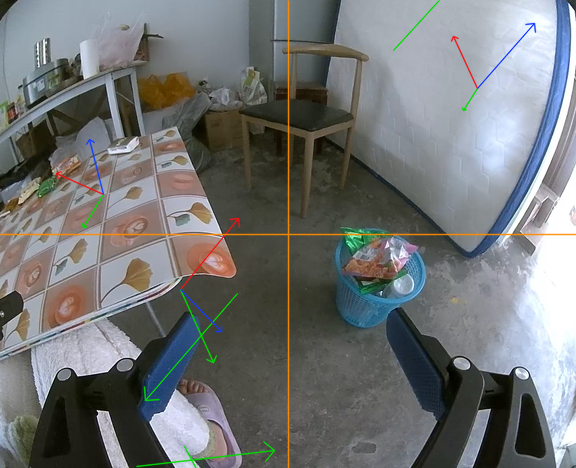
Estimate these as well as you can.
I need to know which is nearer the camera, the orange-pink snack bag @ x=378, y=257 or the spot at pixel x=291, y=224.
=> the orange-pink snack bag @ x=378, y=257
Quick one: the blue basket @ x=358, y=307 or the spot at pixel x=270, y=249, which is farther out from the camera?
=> the spot at pixel x=270, y=249
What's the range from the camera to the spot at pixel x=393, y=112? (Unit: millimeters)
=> about 1133 mm
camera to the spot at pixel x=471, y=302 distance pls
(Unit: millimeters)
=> about 747 mm
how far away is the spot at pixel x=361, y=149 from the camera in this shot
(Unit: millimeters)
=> about 1462 mm
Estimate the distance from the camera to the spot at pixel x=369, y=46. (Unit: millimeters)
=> about 1101 mm
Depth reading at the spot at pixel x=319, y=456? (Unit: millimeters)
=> about 421 mm
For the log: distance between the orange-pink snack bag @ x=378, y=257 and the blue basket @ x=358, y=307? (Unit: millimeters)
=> about 145 mm
